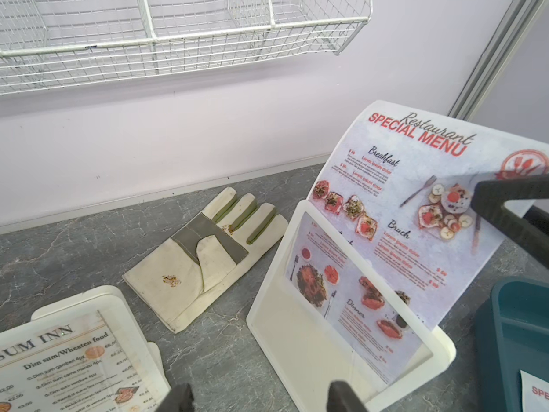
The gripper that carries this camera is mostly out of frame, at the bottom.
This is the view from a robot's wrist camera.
**Question:** How far are the gripper fingertips from the SPECIAL MENU sheet located at 403,202?
**Answer:** 6.7 inches

**Question:** Along the gripper's forward direction, how far do the fingertips have left to the white menu holder located at 303,338?
**Answer:** 6.7 inches

**Question:** how much further does the gripper need to advance to be level with the glove located at 207,255
**Answer:** 13.9 inches

**Question:** My fingers vs the white menu holder located at 303,338: how far apart, left to right?
**Answer:** 2.1 inches to the right

